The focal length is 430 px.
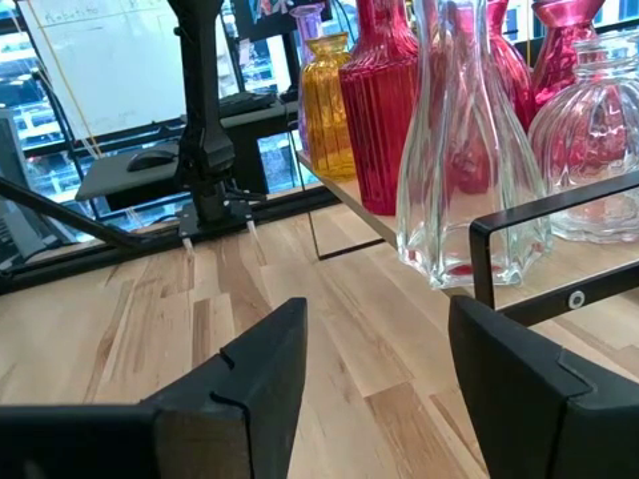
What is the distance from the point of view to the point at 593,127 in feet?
0.57

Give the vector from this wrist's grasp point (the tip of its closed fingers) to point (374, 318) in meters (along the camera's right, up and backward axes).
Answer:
(0.040, -0.059, -0.319)

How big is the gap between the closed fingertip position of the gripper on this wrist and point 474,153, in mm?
89

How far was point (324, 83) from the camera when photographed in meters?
0.34

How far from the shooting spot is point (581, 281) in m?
0.16

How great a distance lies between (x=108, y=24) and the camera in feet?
9.88

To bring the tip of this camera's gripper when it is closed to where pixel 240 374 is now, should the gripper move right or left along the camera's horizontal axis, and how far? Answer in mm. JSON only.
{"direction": "left", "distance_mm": 28}

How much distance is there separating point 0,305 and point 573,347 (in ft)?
2.46

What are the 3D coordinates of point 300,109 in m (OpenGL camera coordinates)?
(-0.018, 0.127, -0.427)

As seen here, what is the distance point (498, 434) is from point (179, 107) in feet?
11.62

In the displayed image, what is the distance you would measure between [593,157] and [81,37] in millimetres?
3573

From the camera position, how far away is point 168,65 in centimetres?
319.5

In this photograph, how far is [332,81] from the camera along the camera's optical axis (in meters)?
0.34

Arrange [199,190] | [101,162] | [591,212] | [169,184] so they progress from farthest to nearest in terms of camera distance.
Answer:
1. [101,162]
2. [169,184]
3. [199,190]
4. [591,212]

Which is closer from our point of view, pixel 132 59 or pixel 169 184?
pixel 169 184

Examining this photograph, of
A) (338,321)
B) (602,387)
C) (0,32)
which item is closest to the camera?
(602,387)

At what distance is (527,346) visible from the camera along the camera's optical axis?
75 millimetres

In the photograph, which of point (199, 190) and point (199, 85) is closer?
point (199, 85)

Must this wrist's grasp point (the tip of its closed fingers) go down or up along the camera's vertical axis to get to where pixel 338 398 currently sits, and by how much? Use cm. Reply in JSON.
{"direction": "down", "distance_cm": 10.5}

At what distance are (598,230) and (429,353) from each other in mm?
217

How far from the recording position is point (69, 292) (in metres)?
0.65

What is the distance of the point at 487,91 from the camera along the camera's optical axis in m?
0.16

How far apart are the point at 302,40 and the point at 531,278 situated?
0.28 m

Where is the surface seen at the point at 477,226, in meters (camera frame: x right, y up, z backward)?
(0.053, 0.004, -0.143)

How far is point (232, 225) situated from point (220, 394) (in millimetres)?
688

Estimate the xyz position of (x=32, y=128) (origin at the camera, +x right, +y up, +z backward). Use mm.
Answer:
(-2041, 791, -3158)

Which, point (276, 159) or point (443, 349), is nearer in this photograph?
point (443, 349)
